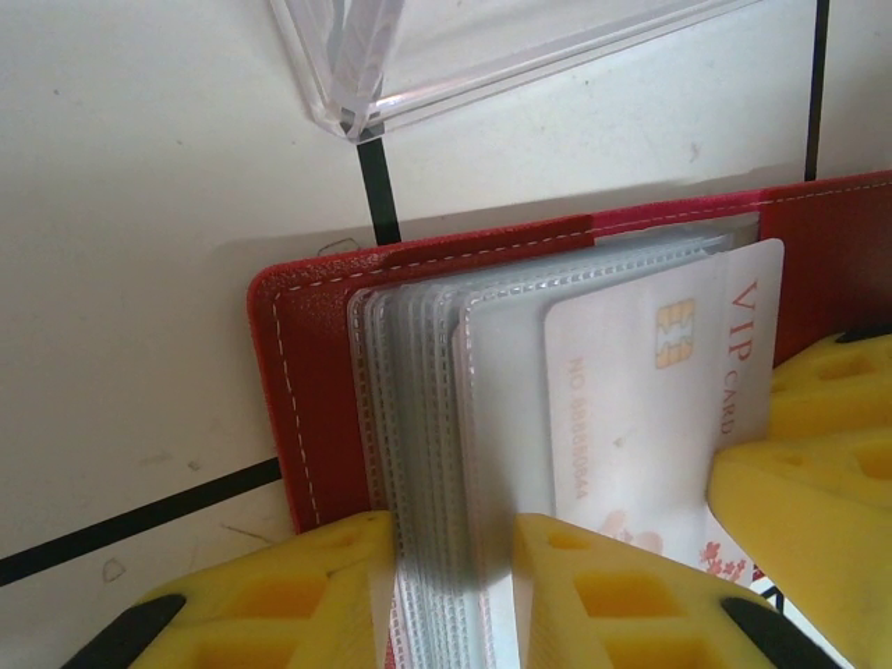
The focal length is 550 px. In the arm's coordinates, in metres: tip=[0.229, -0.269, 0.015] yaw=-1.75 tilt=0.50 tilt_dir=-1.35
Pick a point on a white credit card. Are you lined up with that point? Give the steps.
White credit card: pixel (655, 404)
Spot straight below the gripper: (451, 538)
Gap right in the picture ~ 0.037 m
Gap up in the picture ~ 0.020 m
Picture right, in the arm's axes = (cos(yaw), sin(yaw)) = (cos(-1.75), sin(-1.75)) = (-0.178, -0.984)
Picture up, in the arm's axes = (-sin(yaw), cos(yaw)) = (0.984, -0.178)
Move = gap right * picture right + gap up * picture up = 0.037 * (-0.178, -0.984) + 0.020 * (0.984, -0.178) = (0.013, -0.040) m
Goal = tip + move = (0.229, -0.269) + (0.013, -0.040) = (0.242, -0.309) m
Distance to move = sqrt(0.013**2 + (-0.040)**2) = 0.042 m
Lined up (within 0.02 m)? 0.042 >= 0.02, so no
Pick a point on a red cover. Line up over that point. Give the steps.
Red cover: pixel (300, 377)
Spot straight below the gripper: (451, 538)
Gap right in the picture ~ -0.022 m
Gap up in the picture ~ 0.032 m
Picture right, in the arm's axes = (cos(yaw), sin(yaw)) = (cos(-1.75), sin(-1.75)) = (-0.178, -0.984)
Picture up, in the arm's axes = (-sin(yaw), cos(yaw)) = (0.984, -0.178)
Move = gap right * picture right + gap up * picture up = -0.022 * (-0.178, -0.984) + 0.032 * (0.984, -0.178) = (0.035, 0.016) m
Goal = tip + move = (0.229, -0.269) + (0.035, 0.016) = (0.264, -0.253) m
Distance to move = sqrt(0.035**2 + 0.016**2) = 0.038 m
Lined up already (within 0.02 m)? 0.038 >= 0.02, so no
